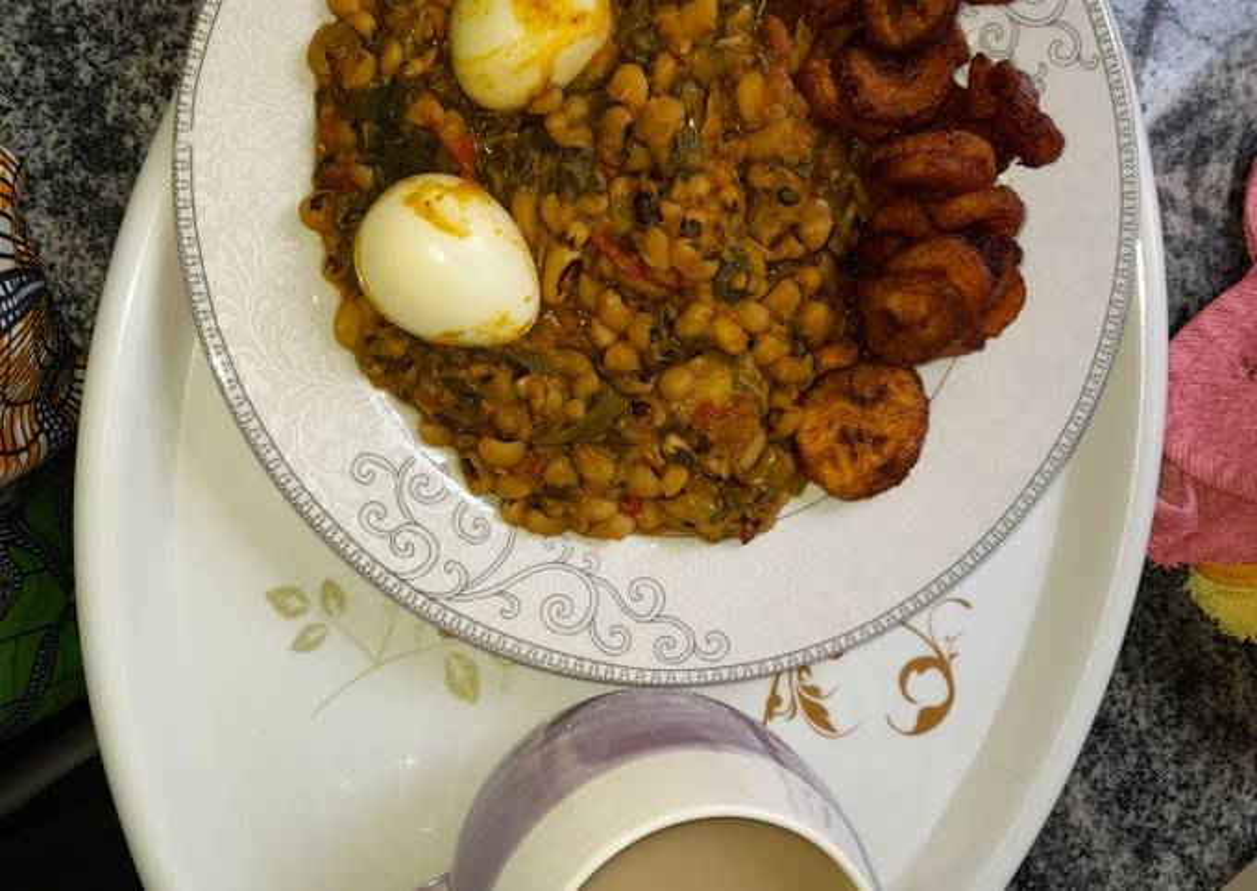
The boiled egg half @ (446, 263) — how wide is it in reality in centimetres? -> 4.2
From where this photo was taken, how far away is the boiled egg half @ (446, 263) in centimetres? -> 46.9
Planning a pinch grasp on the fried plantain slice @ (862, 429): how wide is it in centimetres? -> 3.7
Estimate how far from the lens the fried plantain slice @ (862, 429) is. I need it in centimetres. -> 50.3
